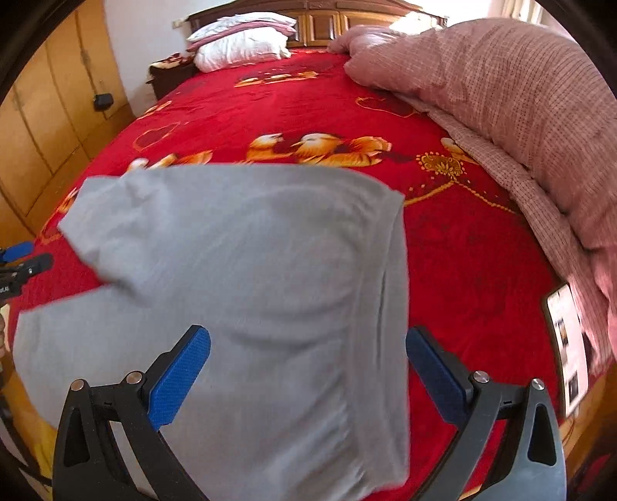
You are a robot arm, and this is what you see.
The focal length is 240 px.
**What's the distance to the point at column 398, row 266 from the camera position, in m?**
0.189 meters

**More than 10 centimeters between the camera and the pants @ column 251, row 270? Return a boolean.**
true

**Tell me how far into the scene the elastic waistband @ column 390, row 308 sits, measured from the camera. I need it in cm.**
17.1 centimeters

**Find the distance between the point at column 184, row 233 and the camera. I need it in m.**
0.228 meters

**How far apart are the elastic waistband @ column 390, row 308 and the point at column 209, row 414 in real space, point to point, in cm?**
15.5 centimeters

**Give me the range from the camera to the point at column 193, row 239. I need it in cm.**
22.1 centimeters

